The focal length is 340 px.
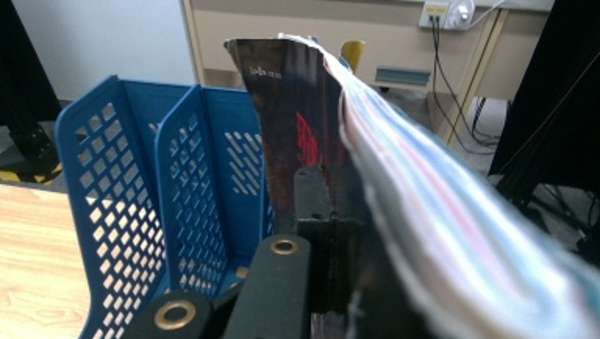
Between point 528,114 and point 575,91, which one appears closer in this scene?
point 575,91

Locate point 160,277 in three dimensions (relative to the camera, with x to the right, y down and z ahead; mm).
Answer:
(-183, 141, 442)

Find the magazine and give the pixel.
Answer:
(405,186)

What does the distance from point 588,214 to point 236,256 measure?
1.490 m

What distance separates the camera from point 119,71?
158.5 cm

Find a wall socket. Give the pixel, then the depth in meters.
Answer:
[446,13], 1.180 meters

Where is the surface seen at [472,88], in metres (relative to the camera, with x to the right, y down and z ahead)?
(0.692, -0.326, 1.357)

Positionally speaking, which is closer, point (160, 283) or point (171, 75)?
point (160, 283)

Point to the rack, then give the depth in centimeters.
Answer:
(163, 186), 26.4 centimeters

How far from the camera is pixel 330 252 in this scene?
0.282ft

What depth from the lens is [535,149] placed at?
1126mm

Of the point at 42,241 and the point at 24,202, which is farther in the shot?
the point at 24,202

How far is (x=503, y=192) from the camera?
1292 mm

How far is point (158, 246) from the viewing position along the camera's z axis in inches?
17.03

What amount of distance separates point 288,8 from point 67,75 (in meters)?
1.174

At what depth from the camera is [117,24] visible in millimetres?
1429

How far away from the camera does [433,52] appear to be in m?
1.285

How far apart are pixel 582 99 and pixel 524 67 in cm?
35.4

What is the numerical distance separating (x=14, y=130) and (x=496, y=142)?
2.205 metres

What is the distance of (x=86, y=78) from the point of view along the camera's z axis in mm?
1647
